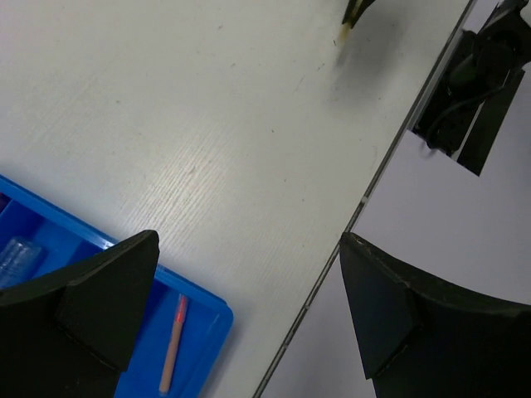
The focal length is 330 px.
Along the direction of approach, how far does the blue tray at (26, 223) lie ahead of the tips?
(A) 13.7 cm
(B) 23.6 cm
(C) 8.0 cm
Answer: A
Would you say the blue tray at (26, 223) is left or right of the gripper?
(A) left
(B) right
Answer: A
